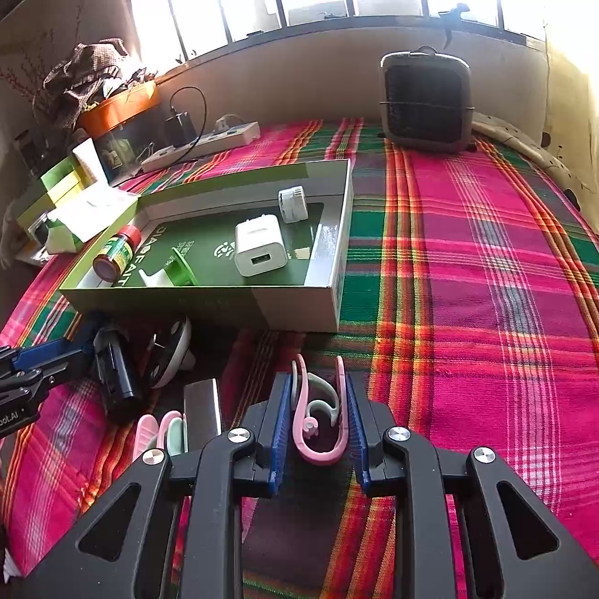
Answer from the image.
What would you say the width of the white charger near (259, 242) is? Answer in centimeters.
3.1 centimeters.
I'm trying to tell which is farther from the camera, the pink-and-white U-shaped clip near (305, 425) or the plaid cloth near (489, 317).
The plaid cloth.
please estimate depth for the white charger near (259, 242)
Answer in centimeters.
17.6 centimeters.
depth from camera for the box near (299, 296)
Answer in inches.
5.1 inches.
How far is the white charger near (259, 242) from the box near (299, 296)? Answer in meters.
0.065 meters.
